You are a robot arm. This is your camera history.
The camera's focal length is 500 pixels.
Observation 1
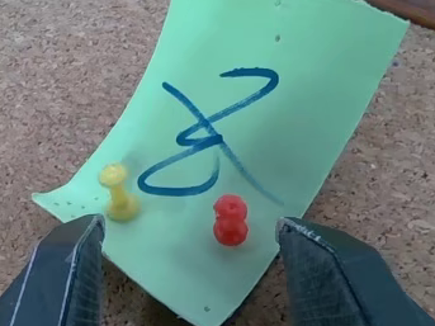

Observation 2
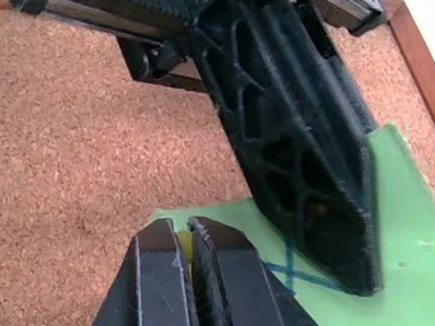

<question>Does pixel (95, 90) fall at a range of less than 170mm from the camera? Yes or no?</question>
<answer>No</answer>
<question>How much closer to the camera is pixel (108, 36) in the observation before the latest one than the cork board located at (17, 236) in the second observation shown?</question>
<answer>27mm</answer>
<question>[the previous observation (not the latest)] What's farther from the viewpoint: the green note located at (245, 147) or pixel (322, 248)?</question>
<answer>The green note located at (245, 147)</answer>
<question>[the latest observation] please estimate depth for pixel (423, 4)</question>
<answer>Approx. 360mm</answer>
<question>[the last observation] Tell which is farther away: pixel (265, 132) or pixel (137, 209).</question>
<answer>Pixel (137, 209)</answer>
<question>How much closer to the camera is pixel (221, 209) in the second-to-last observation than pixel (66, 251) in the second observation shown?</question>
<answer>79mm</answer>
